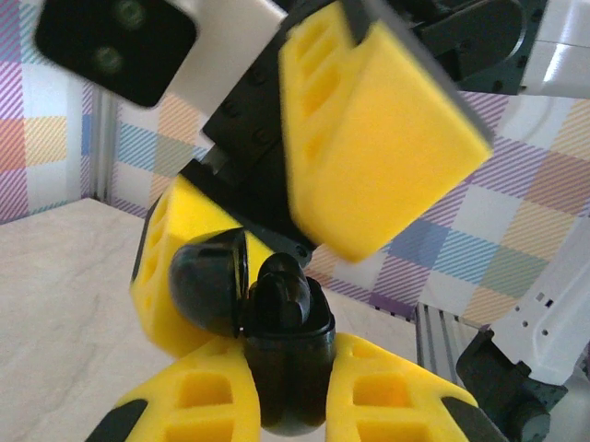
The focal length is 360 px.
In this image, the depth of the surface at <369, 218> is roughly 6 centimetres.
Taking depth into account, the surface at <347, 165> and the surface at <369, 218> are 1 centimetre apart.
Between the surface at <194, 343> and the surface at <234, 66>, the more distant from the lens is the surface at <234, 66>.
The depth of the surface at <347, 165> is 6 centimetres.
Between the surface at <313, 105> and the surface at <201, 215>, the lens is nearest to the surface at <313, 105>.
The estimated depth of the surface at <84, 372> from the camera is 39 centimetres.
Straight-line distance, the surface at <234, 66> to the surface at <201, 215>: 6 centimetres.
